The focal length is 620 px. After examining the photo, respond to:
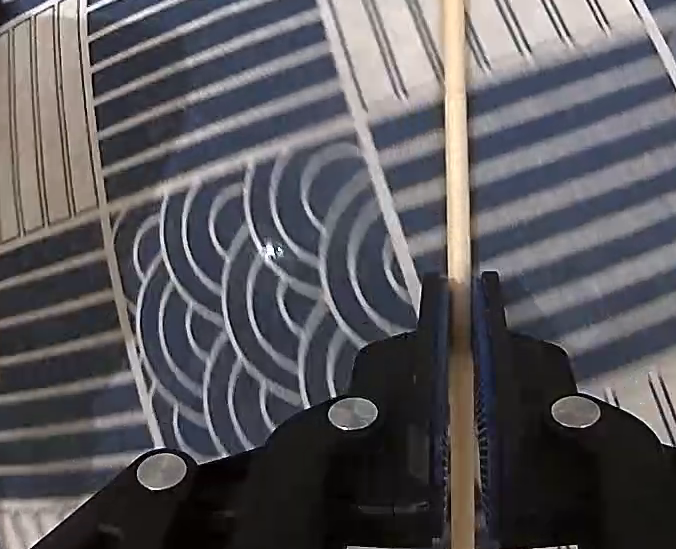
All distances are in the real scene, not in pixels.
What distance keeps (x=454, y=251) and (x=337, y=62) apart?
0.054 m

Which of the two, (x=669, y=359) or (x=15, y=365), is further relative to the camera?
(x=15, y=365)

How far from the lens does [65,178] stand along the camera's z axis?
16.2 cm

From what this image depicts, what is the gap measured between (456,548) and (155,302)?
91 mm

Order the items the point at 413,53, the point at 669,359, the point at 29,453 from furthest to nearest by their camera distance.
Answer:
the point at 29,453
the point at 413,53
the point at 669,359

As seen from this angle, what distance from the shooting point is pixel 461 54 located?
135 millimetres

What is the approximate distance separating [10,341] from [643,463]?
0.541 ft

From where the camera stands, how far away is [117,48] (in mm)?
162

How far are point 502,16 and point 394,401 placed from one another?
0.325ft

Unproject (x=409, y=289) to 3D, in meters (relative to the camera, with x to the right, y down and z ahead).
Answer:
(0.016, 0.003, 0.135)

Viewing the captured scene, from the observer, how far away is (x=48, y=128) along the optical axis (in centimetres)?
16.6

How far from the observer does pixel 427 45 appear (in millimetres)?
137

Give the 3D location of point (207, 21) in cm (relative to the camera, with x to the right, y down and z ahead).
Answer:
(-3.7, -6.6, 15.4)

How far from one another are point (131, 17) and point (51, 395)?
0.109 meters

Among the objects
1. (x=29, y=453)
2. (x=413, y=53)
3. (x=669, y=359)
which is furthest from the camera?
(x=29, y=453)

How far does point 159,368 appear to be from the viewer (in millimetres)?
149

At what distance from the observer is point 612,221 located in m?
0.123

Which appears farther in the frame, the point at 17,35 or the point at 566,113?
the point at 17,35

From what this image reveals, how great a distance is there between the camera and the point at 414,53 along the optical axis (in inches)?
5.44

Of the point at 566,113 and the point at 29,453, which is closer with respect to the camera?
the point at 566,113

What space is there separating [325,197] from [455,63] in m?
0.044

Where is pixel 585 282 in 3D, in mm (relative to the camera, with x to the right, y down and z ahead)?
(52, 3, 124)

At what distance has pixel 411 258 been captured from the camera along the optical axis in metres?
0.135
